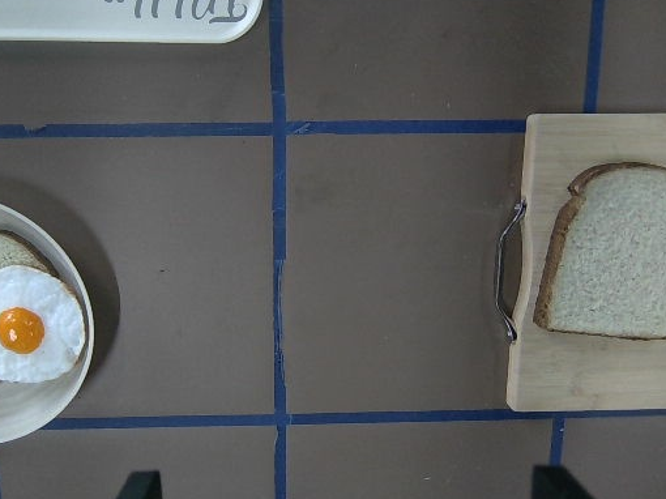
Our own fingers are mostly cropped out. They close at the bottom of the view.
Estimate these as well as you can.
the thin metal handle vert. offset from the gripper axis, wrist cam	up by 0.06 meters
the thin metal handle along-axis offset from the fingertips	0.32 meters
the thin metal handle lateral offset from the fingertips	right by 0.16 meters
